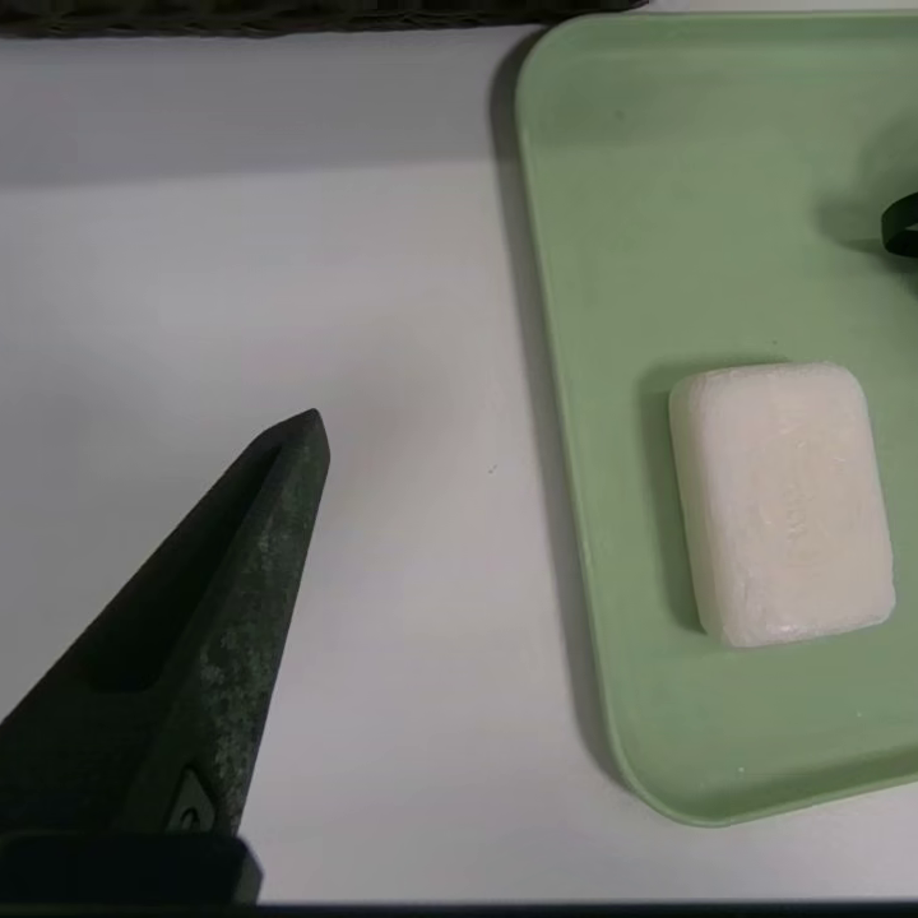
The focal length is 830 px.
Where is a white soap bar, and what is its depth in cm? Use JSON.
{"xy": [768, 422], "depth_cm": 25.3}
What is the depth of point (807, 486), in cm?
25.3
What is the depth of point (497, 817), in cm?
25.1
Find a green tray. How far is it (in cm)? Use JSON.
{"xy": [728, 131], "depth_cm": 29.4}
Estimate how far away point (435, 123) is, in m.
0.277
